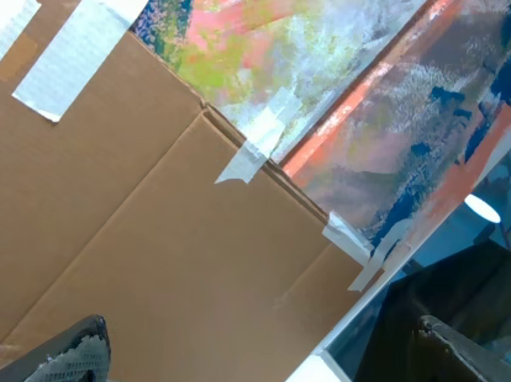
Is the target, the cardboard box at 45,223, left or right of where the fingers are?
Left
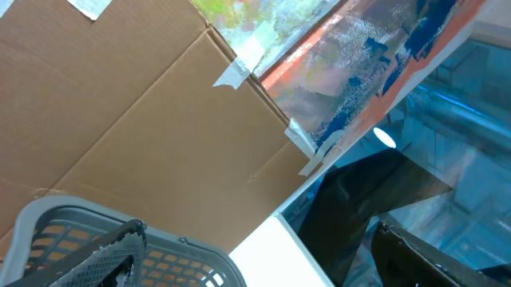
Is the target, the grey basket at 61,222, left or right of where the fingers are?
Left
